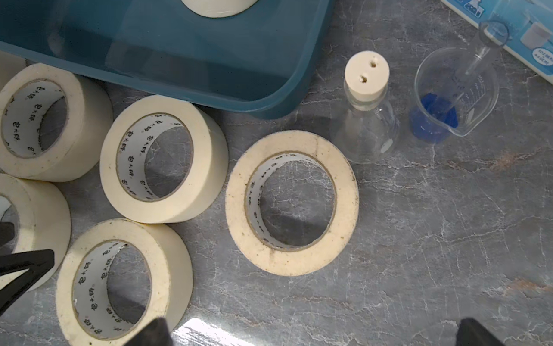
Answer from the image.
Input: How far does pixel (x=263, y=187) lie from the point of view of this shot?
a. 63.2 centimetres
b. 29.7 centimetres
Output: b. 29.7 centimetres
Input: Work out how far pixel (x=192, y=75) is from the camera's viewpoint.
a. 12.9 centimetres
b. 33.3 centimetres
c. 20.7 centimetres
Output: b. 33.3 centimetres
Input: Distance from pixel (x=476, y=20) to pixel (x=88, y=202)?
a. 21.8 centimetres
b. 43.7 centimetres
c. 87.7 centimetres
d. 176.1 centimetres
Output: b. 43.7 centimetres
Input: How far away from the viewer does pixel (x=269, y=327) sit?
a. 27.5 centimetres
b. 15.5 centimetres
Output: a. 27.5 centimetres
Input: Compute the depth difference, pixel (x=115, y=295) minus pixel (x=476, y=20).
a. 7.6 centimetres
b. 3.5 centimetres
Output: a. 7.6 centimetres
Input: Pixel (x=284, y=7) — depth?
a. 15.6 centimetres
b. 31.5 centimetres
Output: b. 31.5 centimetres
Input: Using depth, how far is pixel (x=192, y=75) from pixel (x=284, y=7)?
a. 12.1 centimetres
b. 21.5 centimetres
c. 6.9 centimetres
Output: a. 12.1 centimetres
Input: Next, the distance between pixel (x=263, y=187) and pixel (x=269, y=327).
a. 12.3 centimetres
b. 19.7 centimetres
Output: a. 12.3 centimetres
